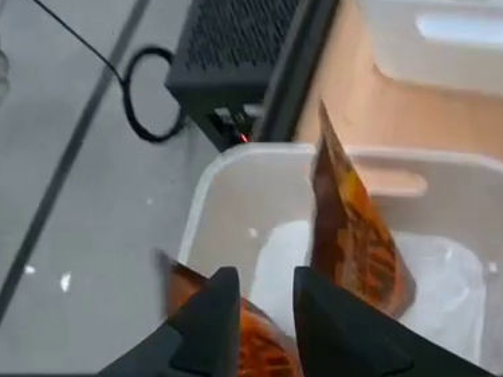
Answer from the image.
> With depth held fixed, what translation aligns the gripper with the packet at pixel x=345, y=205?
right: 0.031 m, up: 0.008 m
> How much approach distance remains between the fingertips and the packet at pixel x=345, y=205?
about 0.045 m
